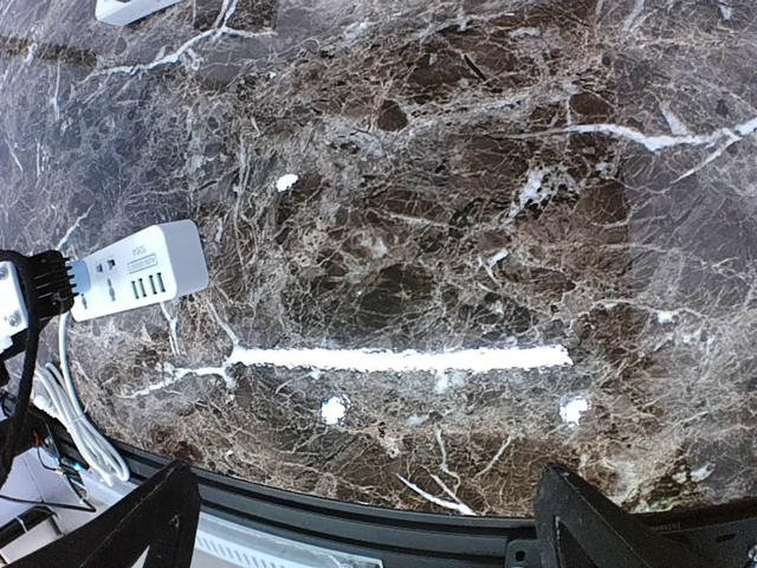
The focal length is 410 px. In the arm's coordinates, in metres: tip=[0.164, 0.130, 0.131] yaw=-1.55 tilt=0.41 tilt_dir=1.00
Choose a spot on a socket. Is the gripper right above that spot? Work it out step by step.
Socket: pixel (154, 266)
Going straight down, the gripper lands at: (451, 334)
Gap right in the picture ≈ -0.181 m
Gap up in the picture ≈ 0.033 m
Picture right, in the arm's axes = (cos(yaw), sin(yaw)) = (cos(-1.55), sin(-1.55)) = (0.021, -1.000)
Picture up, in the arm's axes = (-sin(yaw), cos(yaw)) = (1.000, 0.021)
Move = gap right × picture right + gap up × picture up = -0.181 × (0.021, -1.000) + 0.033 × (1.000, 0.021) = (0.029, 0.182) m
Goal = tip + move = (0.164, 0.130) + (0.029, 0.182) = (0.193, 0.312) m
Length of the move = √(0.029² + 0.182²) = 0.184 m
Lined up (within 0.02 m)? 0.184 ≥ 0.02, so no
